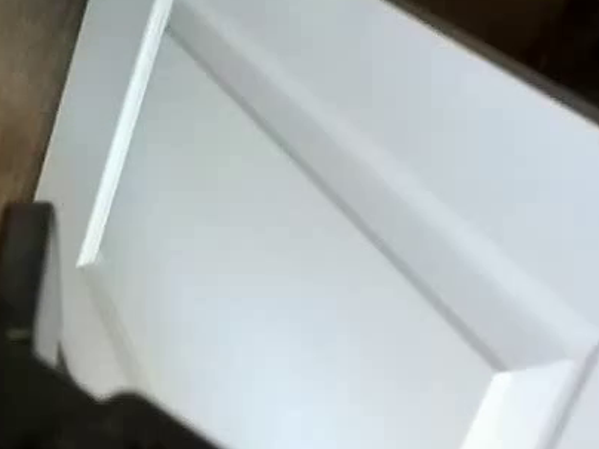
| closest between the surface at <454, 12> and the surface at <246, 12> | the surface at <246, 12> |
| relative depth the surface at <341, 406> wrt the surface at <479, 412> | 10 centimetres |
| closest to lens, the surface at <83, 319> or the surface at <429, 418> | the surface at <429, 418> |
